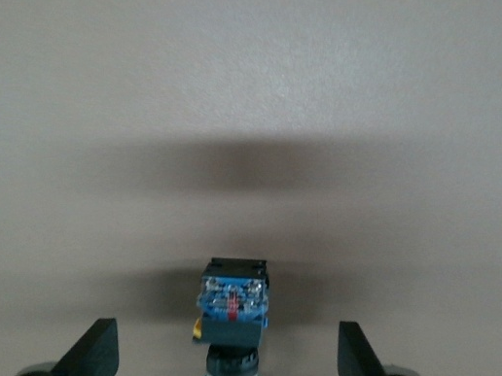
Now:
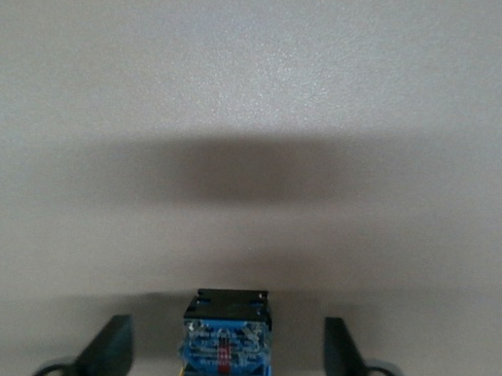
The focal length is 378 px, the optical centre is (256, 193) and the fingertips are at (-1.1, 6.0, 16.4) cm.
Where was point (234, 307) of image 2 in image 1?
[241, 270]
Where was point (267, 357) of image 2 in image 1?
[265, 307]
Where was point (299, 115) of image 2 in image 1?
[296, 122]
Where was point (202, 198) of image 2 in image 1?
[211, 188]
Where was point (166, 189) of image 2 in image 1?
[179, 183]
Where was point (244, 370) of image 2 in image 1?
[248, 317]
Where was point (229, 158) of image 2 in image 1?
[235, 156]
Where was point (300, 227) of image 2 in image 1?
[296, 211]
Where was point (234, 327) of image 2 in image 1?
[241, 283]
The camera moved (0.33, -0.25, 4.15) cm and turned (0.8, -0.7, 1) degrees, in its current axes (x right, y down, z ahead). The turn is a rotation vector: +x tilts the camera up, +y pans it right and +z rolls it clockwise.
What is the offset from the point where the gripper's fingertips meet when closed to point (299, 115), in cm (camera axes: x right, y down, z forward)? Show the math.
Match in image 1: (296, 122)
Lens distortion: small
Corrected for the turn = (296, 122) rotated by (-0.8, 0.7, -1) degrees = (299, 127)
Parallax in y = 127 − 115 = 12 px
Pixels from centre = 127 − 193 = -66 px
Depth = (focal length × move down − pixels from centre × move ahead) / parallax = (378 × (-0.25) − (-66) × 4.15) / 12 = (-94.5 − (-273.9)) / 12 = 179.4 / 12 = 15.0 cm
Right of the camera = (x − centre x) × depth / focal length = (299 − 256) × 15.0 / 378 = 1.7 cm
Down from the camera = (y − centre y) × depth / focal length = (115 − 193) × 15.0 / 378 = -3.1 cm
From the fingertips = (right, down, depth) − fingertips = (1.7, -3.1, 15.0) − (-1.1, 6.0, 16.4) = (2.8, -9.1, -1.4) cm
If I closed now, would that point be between the fingertips? no
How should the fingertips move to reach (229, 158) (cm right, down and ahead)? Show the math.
Match in image 1: (235, 156)
Lens distortion: small, but the parallax is too slight for a reliable depth
Estimated depth ≈ 16.1 cm
Right of the camera = (x − centre x) × depth / focal length = (229 − 256) × 16.1 / 378 = -1.2 cm
Down from the camera = (y − centre y) × depth / focal length = (158 − 193) × 16.1 / 378 = -1.5 cm
From the fingertips = (right, down, depth) − fingertips = (-1.2, -1.5, 16.1) − (-1.1, 6.0, 16.4) = (-0.1, -7.5, -0.3) cm
If I closed now, would that point be between the fingertips? no
